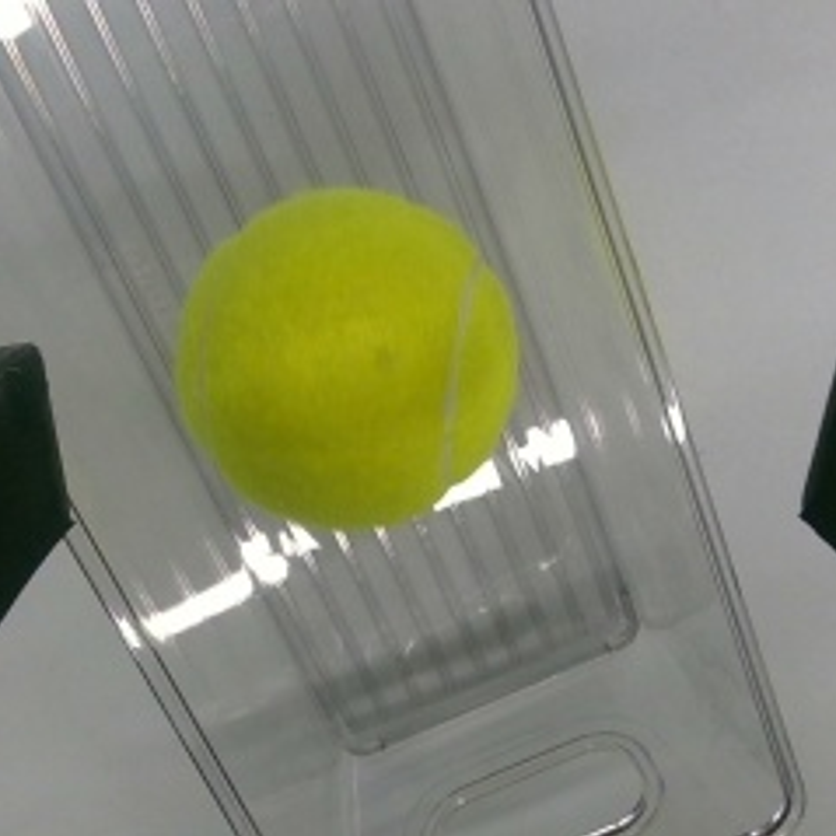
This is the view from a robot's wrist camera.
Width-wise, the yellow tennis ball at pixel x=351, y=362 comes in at 6.0cm.
